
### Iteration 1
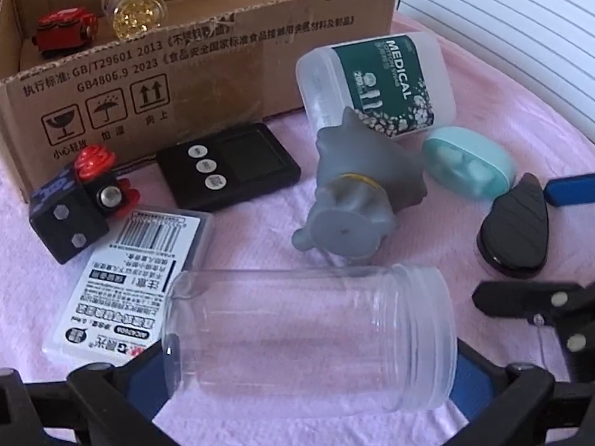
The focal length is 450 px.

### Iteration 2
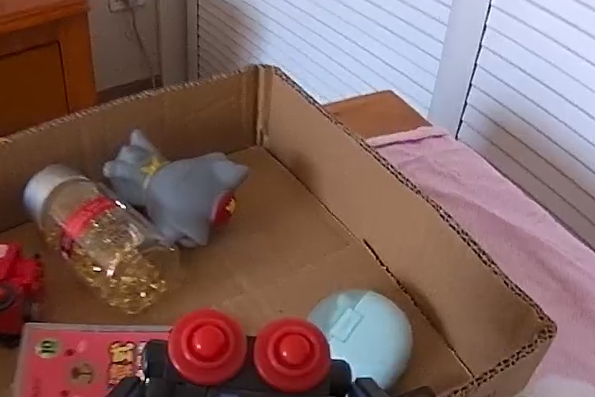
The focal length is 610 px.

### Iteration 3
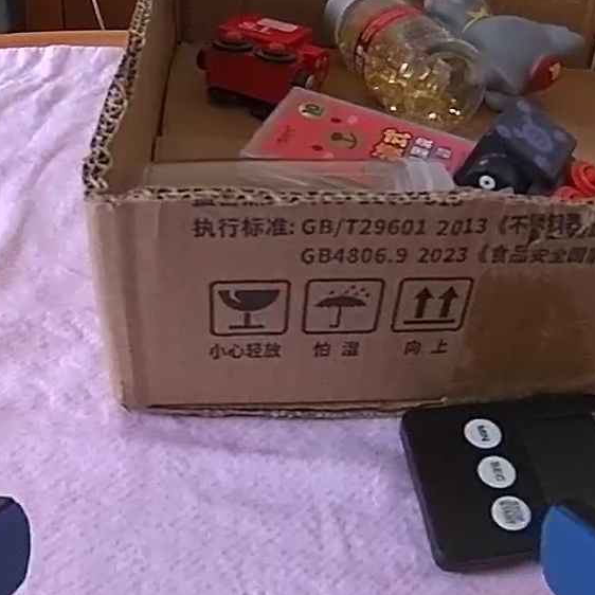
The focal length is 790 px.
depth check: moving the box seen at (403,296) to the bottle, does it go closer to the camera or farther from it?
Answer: farther
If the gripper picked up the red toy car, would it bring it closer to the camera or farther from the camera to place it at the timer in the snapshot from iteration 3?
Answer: closer
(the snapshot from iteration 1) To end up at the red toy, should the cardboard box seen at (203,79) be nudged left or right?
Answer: left
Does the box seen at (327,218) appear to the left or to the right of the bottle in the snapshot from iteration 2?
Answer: right
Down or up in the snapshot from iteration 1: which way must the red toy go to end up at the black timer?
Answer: down
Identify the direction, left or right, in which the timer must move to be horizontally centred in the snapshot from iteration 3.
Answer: left
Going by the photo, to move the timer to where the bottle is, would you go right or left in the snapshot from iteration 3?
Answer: left
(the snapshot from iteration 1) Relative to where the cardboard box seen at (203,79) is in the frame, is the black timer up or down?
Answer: down
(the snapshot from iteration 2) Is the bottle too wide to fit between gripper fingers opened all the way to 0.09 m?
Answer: no
